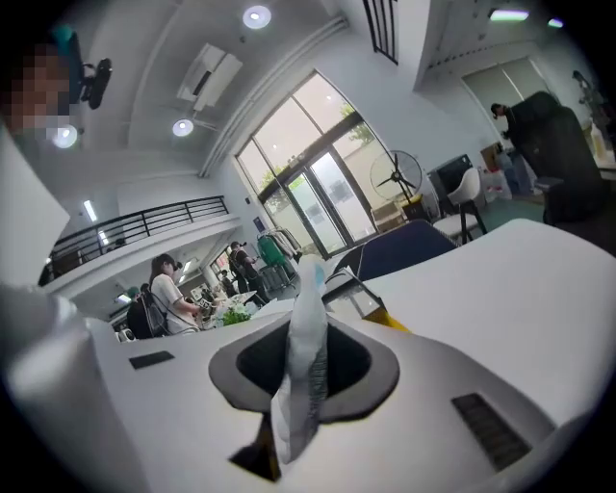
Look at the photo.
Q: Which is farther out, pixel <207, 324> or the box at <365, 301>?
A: pixel <207, 324>
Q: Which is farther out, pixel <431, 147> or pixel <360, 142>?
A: pixel <360, 142>
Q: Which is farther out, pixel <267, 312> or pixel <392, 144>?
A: pixel <392, 144>
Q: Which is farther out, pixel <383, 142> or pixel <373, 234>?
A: pixel <373, 234>
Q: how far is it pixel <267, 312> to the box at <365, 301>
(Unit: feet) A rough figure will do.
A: 2 feet
